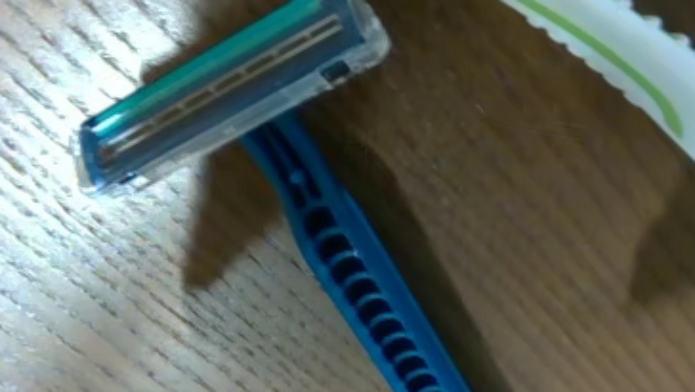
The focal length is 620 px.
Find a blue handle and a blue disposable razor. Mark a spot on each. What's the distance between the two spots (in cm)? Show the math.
Blue handle: at (346, 257), depth ≈ 9.8 cm
Blue disposable razor: at (228, 98), depth ≈ 7.9 cm
Gap in the image plane ≈ 2.6 cm
Depth gap = 9.8 − 7.9 = 1.9 cm
Total distance = √(gap in the image plane² + depth gap²) = √(2.6² + 1.9²) = 3.2 cm
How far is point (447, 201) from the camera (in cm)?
10.2
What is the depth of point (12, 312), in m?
0.115
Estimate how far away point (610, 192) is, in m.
0.100
